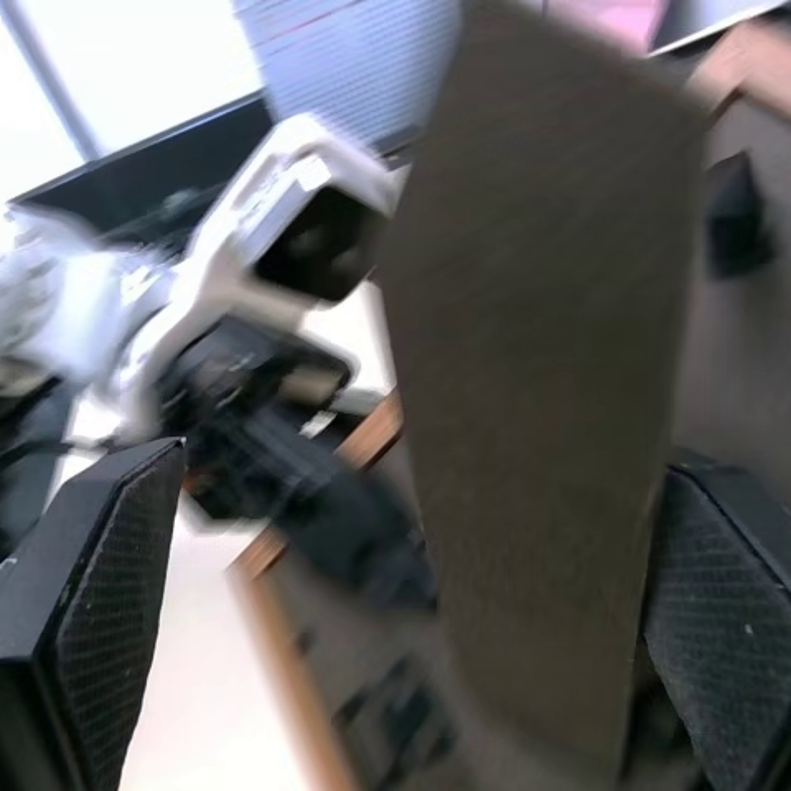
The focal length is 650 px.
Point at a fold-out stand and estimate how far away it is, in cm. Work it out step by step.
Pixel: (538, 365)
Edge pixels: (396, 373), (670, 409)
Span in pixels = sqrt((670 - 396)**2 + (409 - 373)**2) = 276 px
Physical span ~ 3.3 cm
Distance = focal length * physical span / span in pixels = 650 * 3.3 / 276 = 7.8 cm
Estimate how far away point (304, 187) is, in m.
0.171
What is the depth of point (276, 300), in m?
0.203
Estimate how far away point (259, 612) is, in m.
0.171
